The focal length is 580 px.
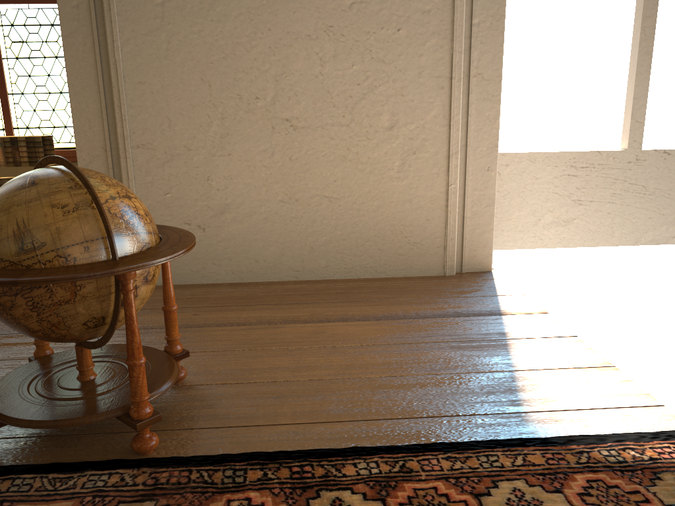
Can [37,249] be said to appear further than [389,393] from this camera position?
No

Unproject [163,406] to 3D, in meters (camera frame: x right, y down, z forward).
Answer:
(-1.01, 0.82, 3.37)

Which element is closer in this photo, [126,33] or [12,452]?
[12,452]

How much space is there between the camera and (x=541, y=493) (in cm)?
252

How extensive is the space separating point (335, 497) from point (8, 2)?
593cm

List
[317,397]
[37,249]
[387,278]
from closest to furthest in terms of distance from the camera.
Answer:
[37,249] → [317,397] → [387,278]

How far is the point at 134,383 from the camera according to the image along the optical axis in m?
2.79

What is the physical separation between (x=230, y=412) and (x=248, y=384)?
0.35 m

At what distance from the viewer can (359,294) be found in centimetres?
535

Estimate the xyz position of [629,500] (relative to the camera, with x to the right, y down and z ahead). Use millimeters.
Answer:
(1231, 995, 2466)

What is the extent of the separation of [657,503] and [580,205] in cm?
498

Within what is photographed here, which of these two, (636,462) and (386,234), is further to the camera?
(386,234)

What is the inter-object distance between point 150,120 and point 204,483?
12.3 feet

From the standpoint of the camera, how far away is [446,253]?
586 cm

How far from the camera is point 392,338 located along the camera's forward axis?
4.32 metres

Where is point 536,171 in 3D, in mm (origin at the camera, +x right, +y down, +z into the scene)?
(2300, -1074, 6741)

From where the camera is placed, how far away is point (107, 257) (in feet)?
8.92

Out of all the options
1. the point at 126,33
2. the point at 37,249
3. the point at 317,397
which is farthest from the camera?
the point at 126,33

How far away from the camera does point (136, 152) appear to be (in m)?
5.42

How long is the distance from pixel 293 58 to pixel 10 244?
341cm

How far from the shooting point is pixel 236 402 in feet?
11.2

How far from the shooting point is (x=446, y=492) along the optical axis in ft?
8.32

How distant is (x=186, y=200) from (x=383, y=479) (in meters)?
3.71
